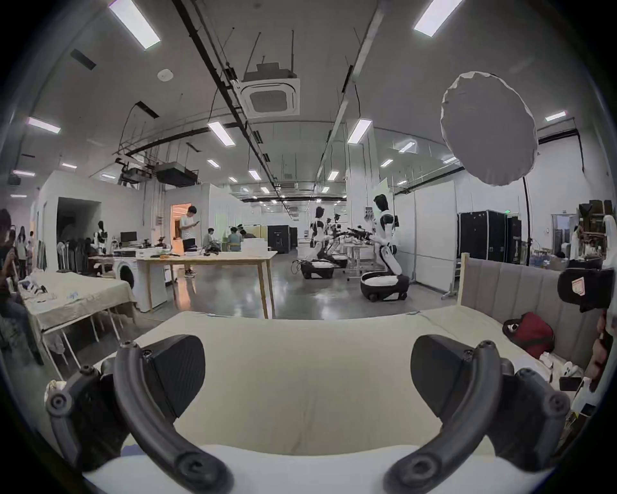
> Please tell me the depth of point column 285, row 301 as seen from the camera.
2.63 m
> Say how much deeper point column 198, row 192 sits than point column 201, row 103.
2.42 m
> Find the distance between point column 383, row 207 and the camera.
2.52 m
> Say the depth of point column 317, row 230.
3.81 m
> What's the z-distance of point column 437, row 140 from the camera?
5.65 m
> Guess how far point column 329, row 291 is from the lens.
3.06 m
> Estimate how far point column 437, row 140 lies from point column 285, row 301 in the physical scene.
8.53 m
